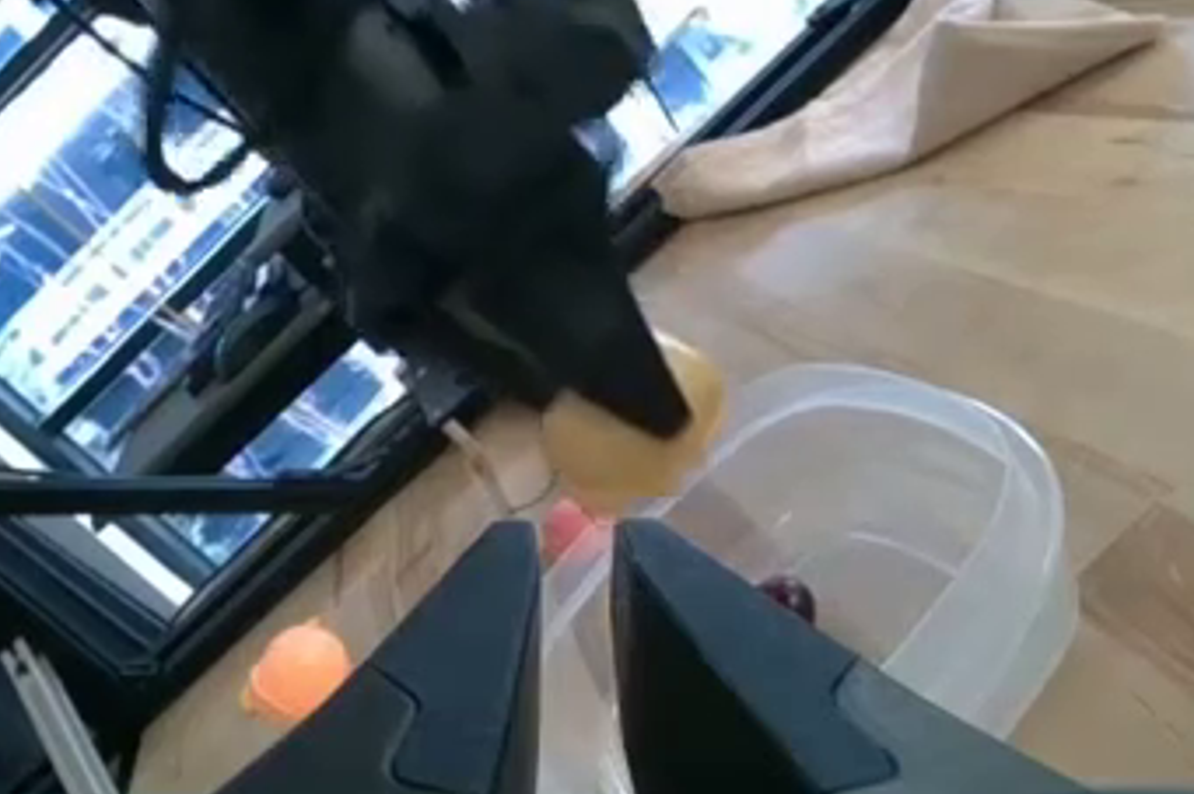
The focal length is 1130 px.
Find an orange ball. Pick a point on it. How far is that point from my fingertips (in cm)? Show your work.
Where the fingertips would meet: pixel (583, 564), depth ≈ 10.9 cm
Orange ball: pixel (302, 669), depth ≈ 58.1 cm
Forward = object depth − fingertip depth = 58.1 − 10.9 = 47.2 cm
Right of the fingertips ≈ -9.9 cm
Down from the fingertips ≈ 13.5 cm
Straight-line distance = √(forward² + right² + down²) = √(47.2² + (-9.9)² + 13.5²) = 50.1 cm
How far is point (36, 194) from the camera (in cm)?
323.0
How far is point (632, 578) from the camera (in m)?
0.094
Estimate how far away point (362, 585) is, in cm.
69.0
